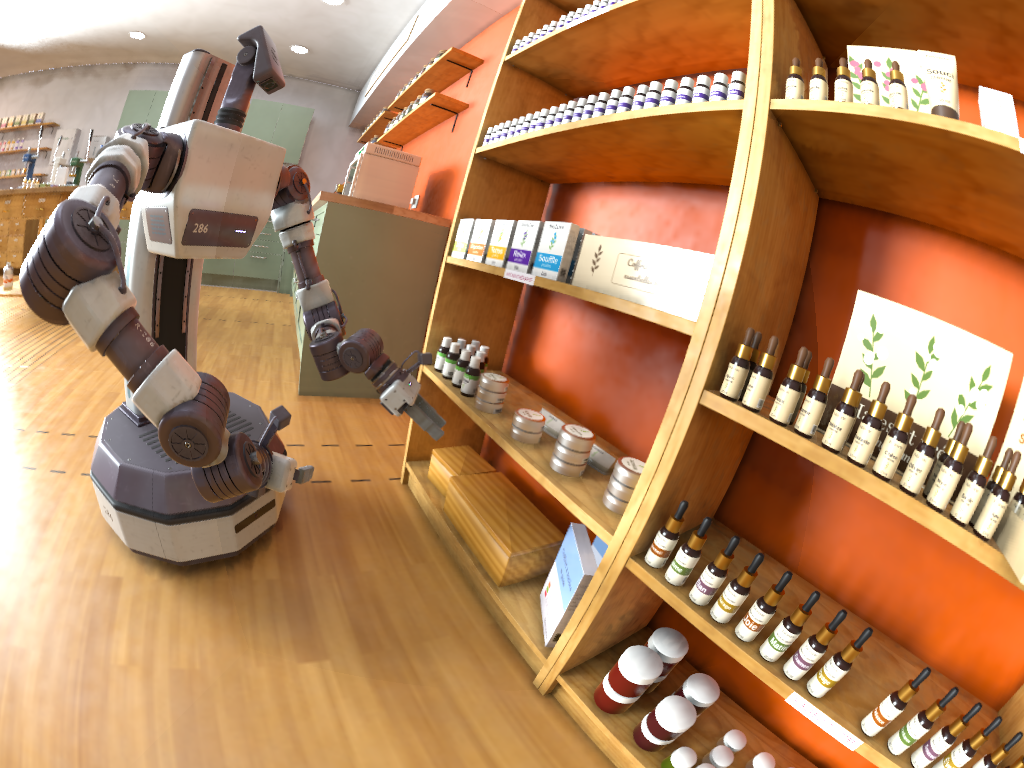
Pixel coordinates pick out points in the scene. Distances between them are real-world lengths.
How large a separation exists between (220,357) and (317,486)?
1.285 meters

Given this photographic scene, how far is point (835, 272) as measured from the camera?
48.4 centimetres

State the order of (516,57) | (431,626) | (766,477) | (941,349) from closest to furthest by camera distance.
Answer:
(941,349)
(766,477)
(431,626)
(516,57)

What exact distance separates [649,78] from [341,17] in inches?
126.50

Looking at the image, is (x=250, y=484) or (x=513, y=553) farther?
(x=513, y=553)

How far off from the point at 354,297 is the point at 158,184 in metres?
1.189

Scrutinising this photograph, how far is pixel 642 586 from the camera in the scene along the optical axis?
58.4 cm

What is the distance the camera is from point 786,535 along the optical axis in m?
0.536

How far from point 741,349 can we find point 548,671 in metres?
0.648

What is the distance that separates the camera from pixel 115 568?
0.468m

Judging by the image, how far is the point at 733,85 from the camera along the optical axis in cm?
36.6

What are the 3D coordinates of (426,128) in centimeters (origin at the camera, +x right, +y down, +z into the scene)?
(-55.2, -165.0, 210.7)

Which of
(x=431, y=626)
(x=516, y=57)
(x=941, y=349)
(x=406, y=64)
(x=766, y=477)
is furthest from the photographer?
(x=406, y=64)

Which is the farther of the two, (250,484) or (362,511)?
(362,511)

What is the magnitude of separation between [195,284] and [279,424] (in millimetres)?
578

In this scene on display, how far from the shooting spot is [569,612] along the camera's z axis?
0.610m

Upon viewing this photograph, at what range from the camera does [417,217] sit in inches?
63.32

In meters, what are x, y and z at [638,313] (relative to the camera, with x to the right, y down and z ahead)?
(0.173, -0.097, 0.510)

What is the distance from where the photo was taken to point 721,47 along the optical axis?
0.518 metres

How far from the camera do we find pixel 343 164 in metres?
4.091

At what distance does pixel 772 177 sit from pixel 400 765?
1.014m

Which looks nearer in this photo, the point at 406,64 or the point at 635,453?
the point at 635,453

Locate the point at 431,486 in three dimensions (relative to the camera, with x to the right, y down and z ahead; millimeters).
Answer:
(-236, 300, 1100)
